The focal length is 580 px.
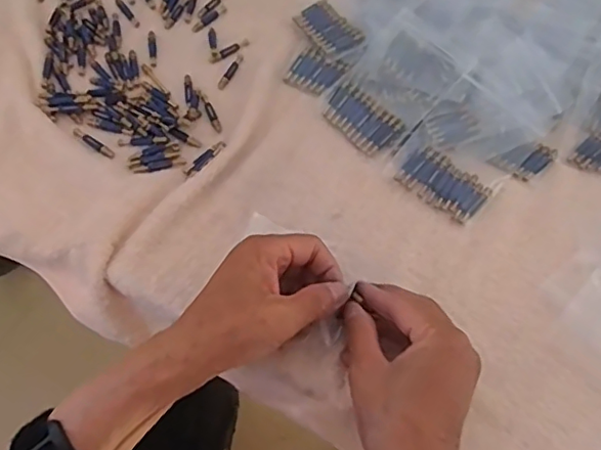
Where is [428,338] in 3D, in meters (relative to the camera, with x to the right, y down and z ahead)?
(0.072, 0.064, 0.329)

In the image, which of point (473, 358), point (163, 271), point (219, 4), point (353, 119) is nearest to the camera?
point (473, 358)

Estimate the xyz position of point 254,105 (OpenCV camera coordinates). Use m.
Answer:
(-0.038, -0.098, 0.482)

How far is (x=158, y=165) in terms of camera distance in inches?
17.84

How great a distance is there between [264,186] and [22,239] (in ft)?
0.589

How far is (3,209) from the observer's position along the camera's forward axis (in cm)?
42.6

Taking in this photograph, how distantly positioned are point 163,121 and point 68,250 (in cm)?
12.4

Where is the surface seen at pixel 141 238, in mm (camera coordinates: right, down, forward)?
(-112, 10, 413)

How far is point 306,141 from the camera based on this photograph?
1.545 feet

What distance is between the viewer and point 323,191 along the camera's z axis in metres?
0.449

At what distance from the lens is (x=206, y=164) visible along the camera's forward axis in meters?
0.450

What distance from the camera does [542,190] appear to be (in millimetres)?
458

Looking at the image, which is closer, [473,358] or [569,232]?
[473,358]

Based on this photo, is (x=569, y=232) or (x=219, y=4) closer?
(x=569, y=232)

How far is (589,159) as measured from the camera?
0.471 meters

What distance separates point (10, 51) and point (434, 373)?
432 millimetres

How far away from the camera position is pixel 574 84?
18.96 inches

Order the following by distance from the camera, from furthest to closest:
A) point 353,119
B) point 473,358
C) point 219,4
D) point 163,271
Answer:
point 219,4 → point 353,119 → point 163,271 → point 473,358

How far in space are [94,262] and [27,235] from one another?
0.182 feet

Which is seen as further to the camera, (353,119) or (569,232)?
(353,119)

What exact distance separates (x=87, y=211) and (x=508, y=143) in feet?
1.073

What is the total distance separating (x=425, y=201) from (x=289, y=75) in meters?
0.163

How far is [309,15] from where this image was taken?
0.535 meters
